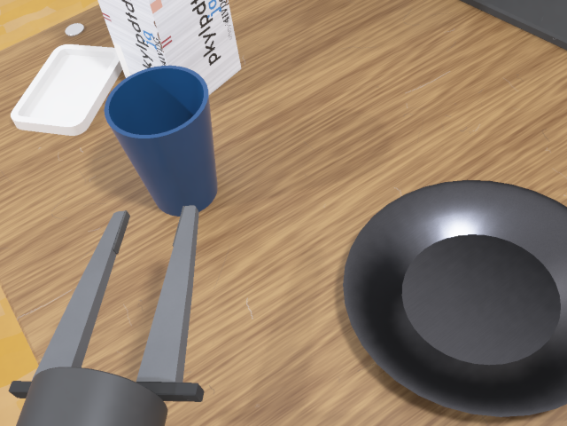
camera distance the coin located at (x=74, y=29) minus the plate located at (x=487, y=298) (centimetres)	22.8
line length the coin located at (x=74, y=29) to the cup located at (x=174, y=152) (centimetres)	28.8
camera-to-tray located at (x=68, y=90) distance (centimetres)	60.4
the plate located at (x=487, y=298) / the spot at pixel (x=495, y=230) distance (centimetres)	5.2
